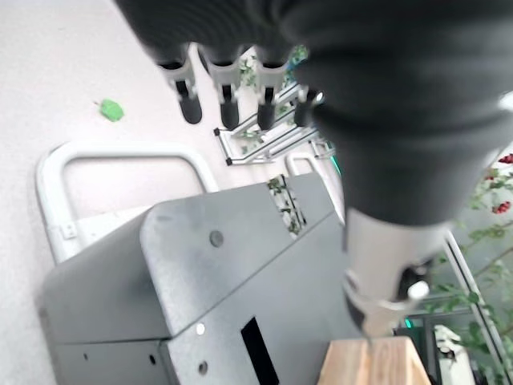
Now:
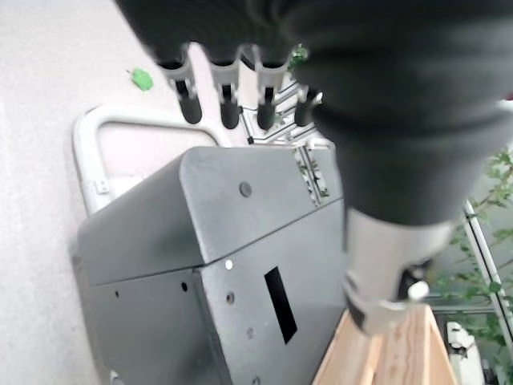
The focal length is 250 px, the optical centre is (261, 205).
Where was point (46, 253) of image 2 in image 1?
[10, 310]
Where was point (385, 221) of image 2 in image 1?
on the gripper
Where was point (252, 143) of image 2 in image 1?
[230, 164]
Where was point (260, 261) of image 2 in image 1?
[235, 316]
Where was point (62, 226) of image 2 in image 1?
[27, 277]
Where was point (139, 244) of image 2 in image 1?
[104, 307]
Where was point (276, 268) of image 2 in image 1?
[253, 319]
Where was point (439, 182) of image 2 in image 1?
on the gripper
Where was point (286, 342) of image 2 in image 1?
out of view
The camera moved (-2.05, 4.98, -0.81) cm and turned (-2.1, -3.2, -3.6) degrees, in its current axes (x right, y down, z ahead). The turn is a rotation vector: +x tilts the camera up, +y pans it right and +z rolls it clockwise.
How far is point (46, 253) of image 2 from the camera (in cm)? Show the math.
Same point in image 1: (10, 310)
Lens distortion: small
Without the rotation = (10, 310) rotated by (2.1, 3.2, 3.6) degrees = (34, 280)
Shift in y = 280 − 253 = 27 px
Pixels from centre = 280 − 205 = 75 px
Depth = (focal length × move down − pixels from centre × move ahead) ÷ shift = (250 × 4.98 − 75 × (-0.81)) ÷ 27 = (1245 − (-60.75)) ÷ 27 = 1305.75 ÷ 27 = 48.4 cm
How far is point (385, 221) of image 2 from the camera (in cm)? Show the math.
Same point in image 1: it moves with the camera, so can't triangulate
Depth ≈ 7.7 cm
